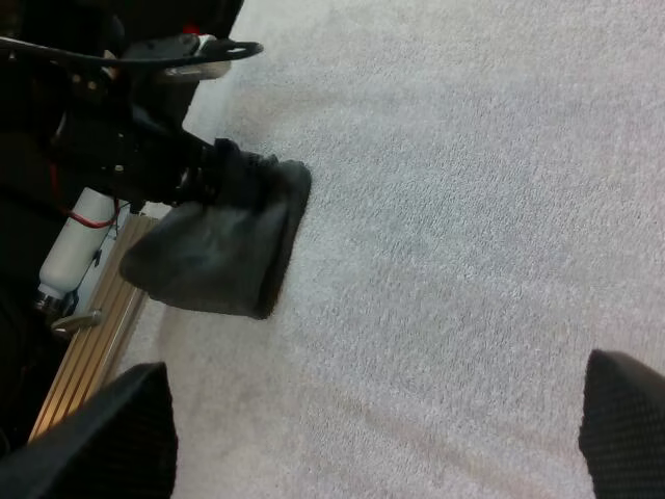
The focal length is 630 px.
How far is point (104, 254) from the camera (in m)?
0.78
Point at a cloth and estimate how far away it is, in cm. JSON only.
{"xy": [218, 257], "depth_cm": 54.9}
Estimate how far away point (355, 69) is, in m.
0.60
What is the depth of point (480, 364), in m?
0.41
